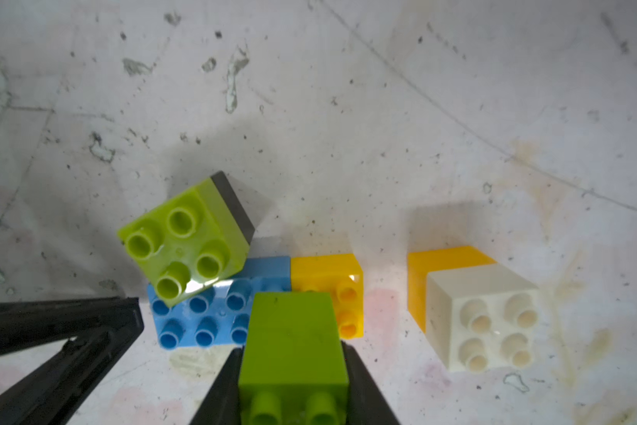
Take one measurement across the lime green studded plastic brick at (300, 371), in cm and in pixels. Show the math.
True span ≈ 3.2 cm
Edges: (240, 371), (346, 371)
Span in the image = 346 - 240 = 106 px
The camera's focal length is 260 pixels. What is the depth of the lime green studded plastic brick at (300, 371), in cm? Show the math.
Depth = focal length · true span / span in the image = 260 · 3.2 / 106 = 7.8 cm
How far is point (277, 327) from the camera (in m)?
0.093
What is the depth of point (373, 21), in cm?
10.5
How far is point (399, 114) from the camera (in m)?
0.114
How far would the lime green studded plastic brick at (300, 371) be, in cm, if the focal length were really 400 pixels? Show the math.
Depth = focal length · true span / span in the image = 400 · 3.2 / 106 = 12.1 cm
